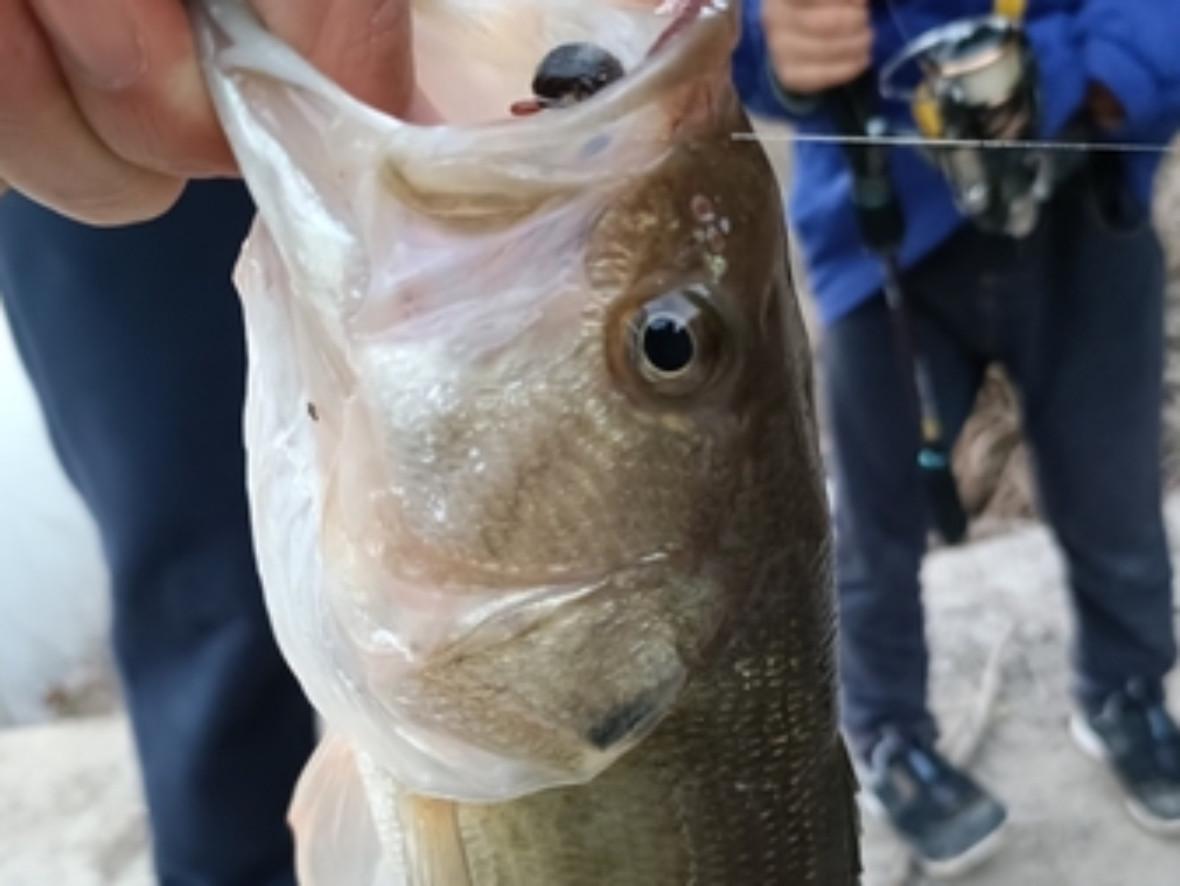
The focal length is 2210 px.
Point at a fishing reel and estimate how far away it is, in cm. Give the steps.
Position in the image: (978, 117)
Opposite edges: (947, 26), (1020, 236)
Span in pixels = √((1020 - 947)² + (236 - 26)²) = 222 px
True span ≈ 14.4 cm
Distance from the camera = focal length · true span / span in pixels = 2210 · 14.4 / 222 = 143.4 cm
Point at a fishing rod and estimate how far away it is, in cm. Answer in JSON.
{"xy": [954, 134], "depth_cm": 143.1}
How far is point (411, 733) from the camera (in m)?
0.931
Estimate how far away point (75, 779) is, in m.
1.837
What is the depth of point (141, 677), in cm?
135.7
